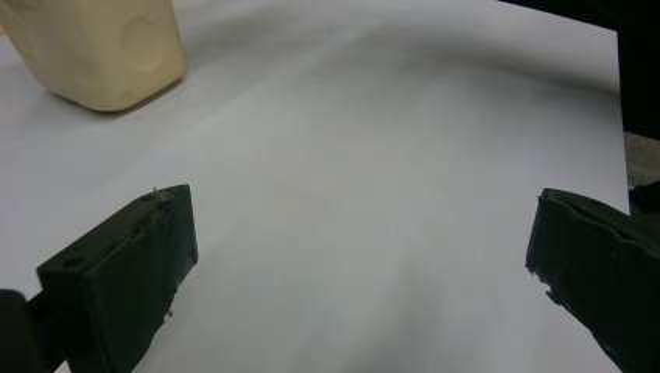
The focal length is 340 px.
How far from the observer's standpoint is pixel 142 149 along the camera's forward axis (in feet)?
0.70

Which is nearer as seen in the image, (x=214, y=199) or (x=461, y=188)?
(x=214, y=199)

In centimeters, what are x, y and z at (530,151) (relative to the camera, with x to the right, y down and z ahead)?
(14.4, -2.6, 24.3)

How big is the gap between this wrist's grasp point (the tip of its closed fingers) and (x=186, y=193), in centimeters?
5.4

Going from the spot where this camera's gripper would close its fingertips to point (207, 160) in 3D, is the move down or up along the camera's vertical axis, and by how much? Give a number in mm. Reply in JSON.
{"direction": "up", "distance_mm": 24}

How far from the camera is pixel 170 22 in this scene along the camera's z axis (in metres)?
0.23

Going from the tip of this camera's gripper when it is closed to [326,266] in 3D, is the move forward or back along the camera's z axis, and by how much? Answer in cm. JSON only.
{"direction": "forward", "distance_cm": 5.3}

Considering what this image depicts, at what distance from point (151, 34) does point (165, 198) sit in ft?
0.64

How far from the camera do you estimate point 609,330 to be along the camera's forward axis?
0.07 metres

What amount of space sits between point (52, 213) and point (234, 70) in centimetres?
17.3

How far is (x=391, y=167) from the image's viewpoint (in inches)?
8.66

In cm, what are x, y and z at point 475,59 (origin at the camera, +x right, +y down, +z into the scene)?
(14.7, -12.8, 33.9)

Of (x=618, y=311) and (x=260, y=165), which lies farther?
(x=260, y=165)

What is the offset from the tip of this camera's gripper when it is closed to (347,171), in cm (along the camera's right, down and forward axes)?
(0.2, -1.7, 10.0)

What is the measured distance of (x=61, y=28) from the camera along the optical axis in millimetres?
189

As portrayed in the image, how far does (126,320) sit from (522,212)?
20.7 centimetres

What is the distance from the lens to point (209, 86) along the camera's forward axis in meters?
0.27

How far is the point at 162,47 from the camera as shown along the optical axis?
23.7 centimetres

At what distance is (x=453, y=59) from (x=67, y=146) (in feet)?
1.08

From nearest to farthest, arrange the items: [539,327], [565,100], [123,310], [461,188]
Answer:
[123,310], [539,327], [461,188], [565,100]

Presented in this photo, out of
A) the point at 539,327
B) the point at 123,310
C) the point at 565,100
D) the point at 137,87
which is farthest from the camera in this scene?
the point at 565,100

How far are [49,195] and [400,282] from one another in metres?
0.20

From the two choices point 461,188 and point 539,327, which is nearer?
point 539,327

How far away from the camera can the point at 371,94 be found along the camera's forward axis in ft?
0.92

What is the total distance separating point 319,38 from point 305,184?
0.683ft

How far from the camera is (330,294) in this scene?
0.515 feet

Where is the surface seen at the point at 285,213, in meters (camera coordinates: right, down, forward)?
(-0.025, 0.015, 0.188)
